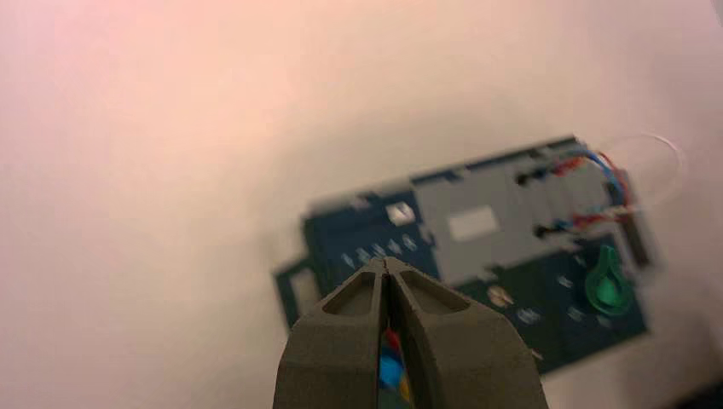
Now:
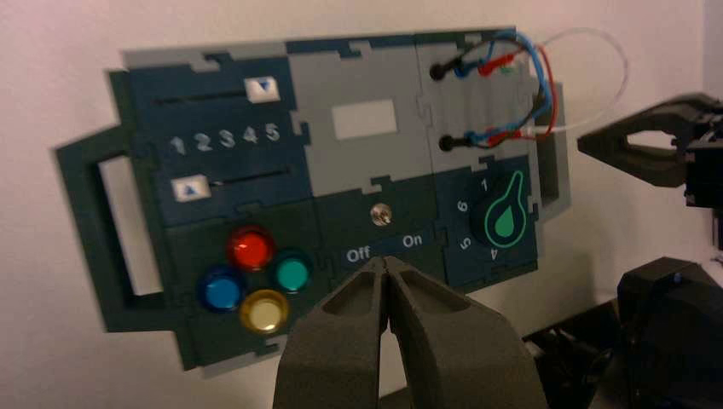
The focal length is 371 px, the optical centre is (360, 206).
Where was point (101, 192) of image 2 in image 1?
[296, 299]
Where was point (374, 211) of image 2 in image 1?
[492, 293]
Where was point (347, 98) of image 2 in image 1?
[457, 209]
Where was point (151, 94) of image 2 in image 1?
[328, 227]
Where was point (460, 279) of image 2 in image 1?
[576, 348]
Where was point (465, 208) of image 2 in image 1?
[569, 283]
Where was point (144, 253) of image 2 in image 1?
hidden
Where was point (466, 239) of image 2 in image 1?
[575, 311]
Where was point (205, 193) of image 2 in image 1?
hidden
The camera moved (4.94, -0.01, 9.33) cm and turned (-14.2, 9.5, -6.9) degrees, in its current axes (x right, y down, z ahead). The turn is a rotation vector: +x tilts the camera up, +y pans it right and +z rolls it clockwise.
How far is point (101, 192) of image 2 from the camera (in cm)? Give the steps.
Match in image 1: (296, 299)
Lens distortion: small
With the camera's turn undone = (296, 299) rotated by (14.2, -9.5, 6.9) degrees = (227, 195)
Shift in x = 227 − 101 = 126 px
Pixels from centre = 227 − 360 = -133 px
Depth = (focal length × move right − pixels from centre × move ahead) ÷ shift = (371 × 4.94 − (-133) × 9.33) ÷ 126 = (1832.74 − (-1240.89)) ÷ 126 = 3073.63 ÷ 126 = 24.4 cm
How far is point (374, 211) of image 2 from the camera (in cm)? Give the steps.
Match in image 1: (492, 293)
Lens distortion: small
With the camera's turn undone = (492, 293) rotated by (14.2, -9.5, 6.9) degrees = (418, 208)
Shift in x = 418 − 374 = 44 px
Pixels from centre = 418 − 360 = 58 px
Depth = (focal length × move right − pixels from centre × move ahead) ÷ shift = (371 × 4.94 − 58 × 9.33) ÷ 44 = (1832.74 − 541.14) ÷ 44 = 1291.6 ÷ 44 = 29.4 cm
